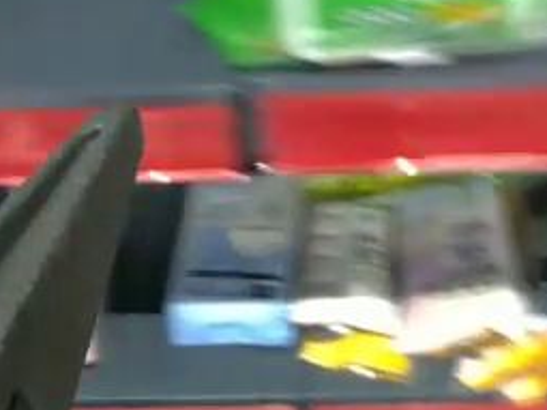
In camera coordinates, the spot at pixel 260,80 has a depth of 34.3 cm.
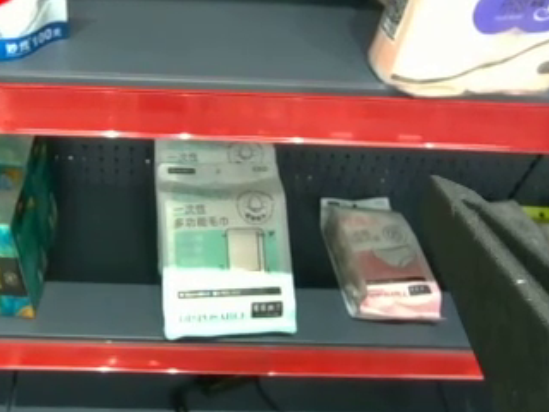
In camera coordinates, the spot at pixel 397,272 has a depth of 80.3 cm.
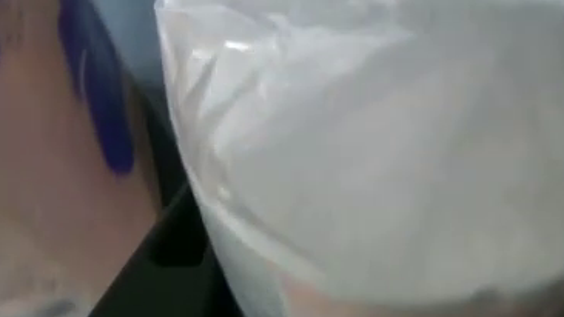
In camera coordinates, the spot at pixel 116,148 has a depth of 21.8 cm.
